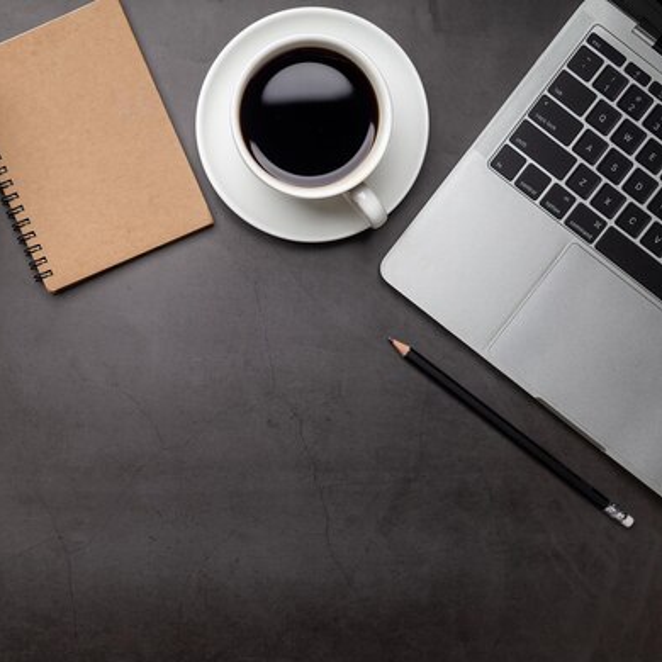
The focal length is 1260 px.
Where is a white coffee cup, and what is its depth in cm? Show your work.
Position in the image: (364, 168)
Edge pixels: (282, 39), (375, 228)
Apparent span = √((375 − 282)² + (228 − 39)²) = 211 px
Real span ≈ 11.9 cm
Distance = focal length × real span ÷ apparent span = 1260 × 11.9 ÷ 211 = 71.1 cm
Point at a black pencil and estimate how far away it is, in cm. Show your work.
Position in the image: (513, 433)
Edge pixels: (389, 338), (632, 525)
Apparent span = √((632 − 389)² + (525 − 338)²) = 307 px
Real span ≈ 18.5 cm
Distance = focal length × real span ÷ apparent span = 1260 × 18.5 ÷ 307 = 75.9 cm
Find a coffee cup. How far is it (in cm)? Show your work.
Position in the image: (314, 121)
Edge pixels: (270, 44), (374, 228)
Apparent span = √((374 − 270)² + (228 − 44)²) = 211 px
Real span ≈ 12.2 cm
Distance = focal length × real span ÷ apparent span = 1260 × 12.2 ÷ 211 = 72.9 cm
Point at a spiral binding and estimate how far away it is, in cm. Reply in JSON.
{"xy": [0, 177], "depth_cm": 76.7}
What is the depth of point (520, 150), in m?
0.74
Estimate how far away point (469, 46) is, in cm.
76.7
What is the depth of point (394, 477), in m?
0.77
